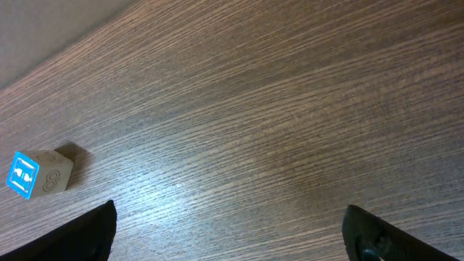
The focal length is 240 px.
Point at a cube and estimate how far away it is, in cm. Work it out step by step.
Pixel: (38, 177)
Edge pixels: (31, 197), (46, 150)
Span in the image = √((46 − 31)² + (197 − 150)²) = 49 px
True span ≈ 3.8 cm
Depth = focal length × true span / span in the image = 240 × 3.8 / 49 = 18.6 cm
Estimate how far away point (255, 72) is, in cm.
16.5
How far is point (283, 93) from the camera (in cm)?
16.0
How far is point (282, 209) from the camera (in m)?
0.15
